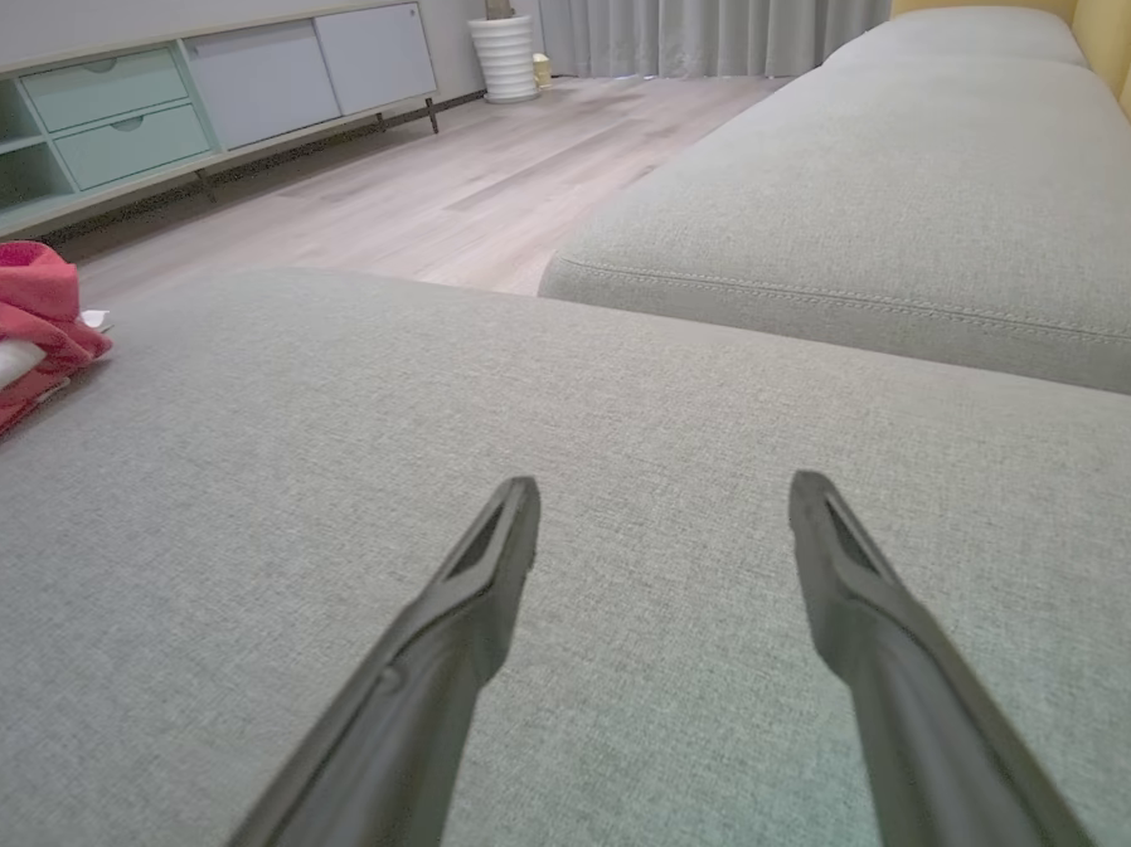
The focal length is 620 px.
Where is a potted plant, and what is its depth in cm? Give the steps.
Pixel: (499, 33)
Opposite edges: (469, 24), (531, 18)
Size in the image = √((531 − 469)² + (24 − 18)²) = 62 px
Physical size ≈ 31.1 cm
Depth = focal length × physical size / size in the image = 620 × 31.1 / 62 = 311.0 cm
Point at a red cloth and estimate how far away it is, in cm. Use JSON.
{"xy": [24, 297], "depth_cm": 30.9}
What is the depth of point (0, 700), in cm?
18.1
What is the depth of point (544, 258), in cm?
144.6
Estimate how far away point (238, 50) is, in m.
1.880
